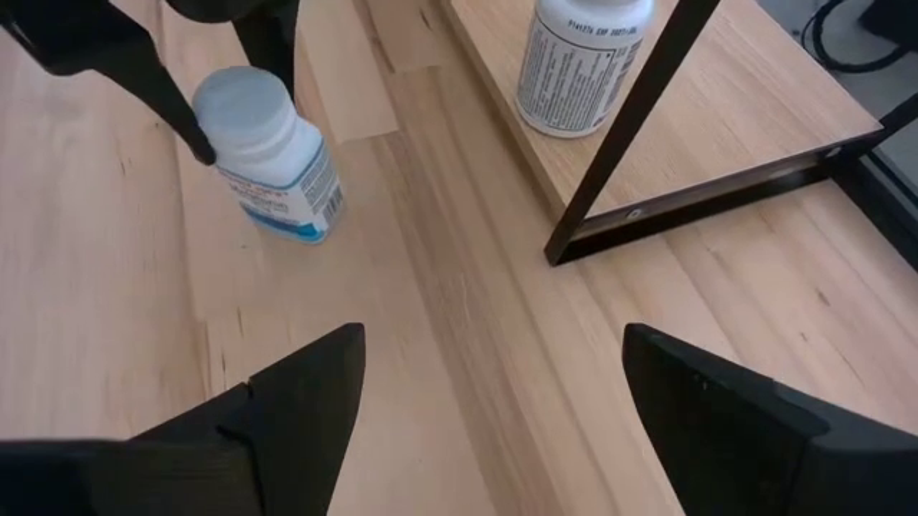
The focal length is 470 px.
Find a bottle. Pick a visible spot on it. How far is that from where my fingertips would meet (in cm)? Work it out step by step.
Where the fingertips would meet: at (500, 340), depth: about 10.9 cm
Bottle: at (588, 30), depth: about 19.0 cm
Forward = object depth - fingertip depth = 19.0 - 10.9 = 8.1 cm
Right of the fingertips: about 4.4 cm
Down from the fingertips: about -11.3 cm
Distance = sqrt(forward^2 + right^2 + down^2) = sqrt(8.1^2 + 4.4^2 + (-11.3)^2) = 14.6 cm
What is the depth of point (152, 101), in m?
0.17
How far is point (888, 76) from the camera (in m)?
1.51
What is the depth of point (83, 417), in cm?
20.9
